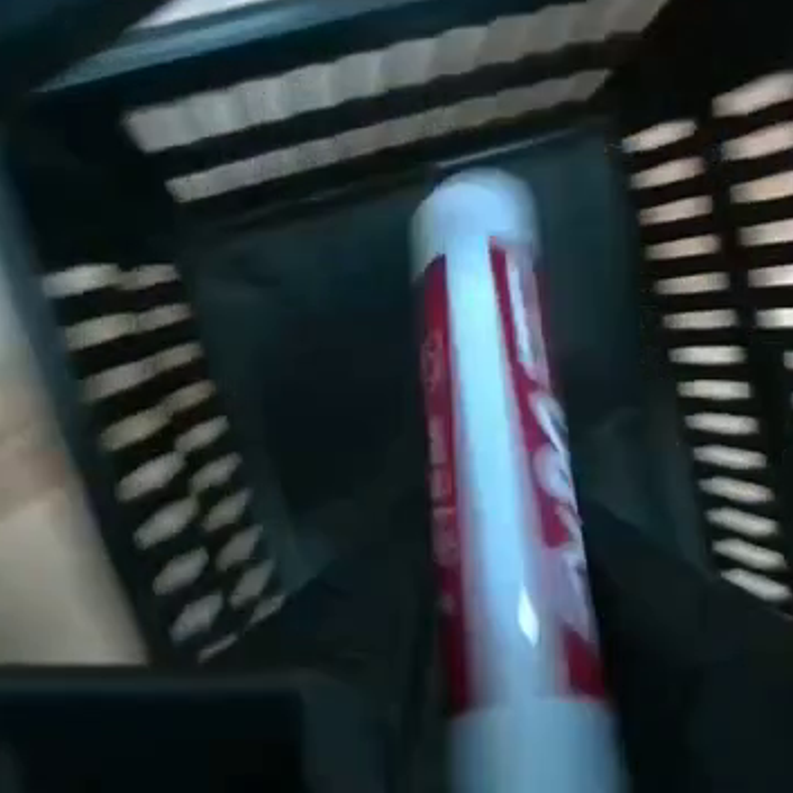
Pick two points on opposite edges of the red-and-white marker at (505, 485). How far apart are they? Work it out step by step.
Real span ≈ 1.5 cm
Opposite edges: (433, 495), (569, 478)
Span in the image = √((569 − 433)² + (495 − 478)²) = 137 px
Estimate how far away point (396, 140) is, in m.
0.130
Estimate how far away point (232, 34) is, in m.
0.092
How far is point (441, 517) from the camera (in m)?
0.077
